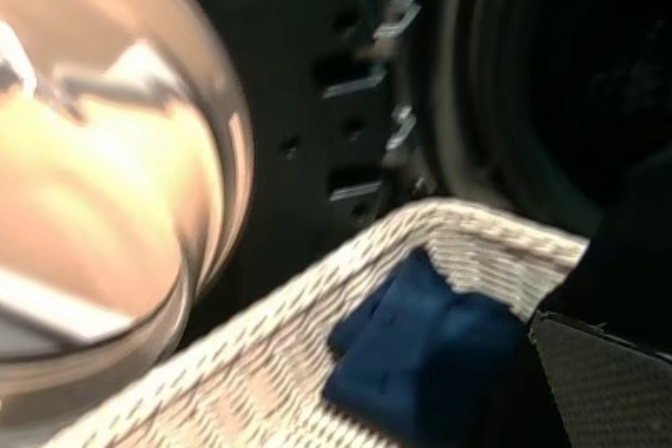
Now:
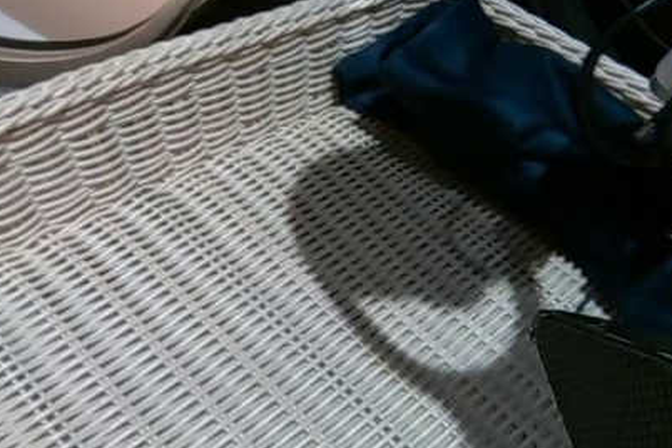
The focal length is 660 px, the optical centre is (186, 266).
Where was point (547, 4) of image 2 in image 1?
[554, 204]
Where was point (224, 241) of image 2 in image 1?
out of view
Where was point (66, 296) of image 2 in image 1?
out of view
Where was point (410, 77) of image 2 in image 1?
[428, 326]
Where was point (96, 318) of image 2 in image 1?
out of view
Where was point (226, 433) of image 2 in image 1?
out of view
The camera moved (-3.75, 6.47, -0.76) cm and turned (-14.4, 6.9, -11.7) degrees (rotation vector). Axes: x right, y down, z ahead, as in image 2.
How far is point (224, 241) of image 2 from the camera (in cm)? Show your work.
Match in image 1: out of view, so can't triangulate
Depth ≈ 31.1 cm
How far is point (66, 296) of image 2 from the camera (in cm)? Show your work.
Match in image 1: out of view, so can't triangulate
Depth ≈ 27.9 cm
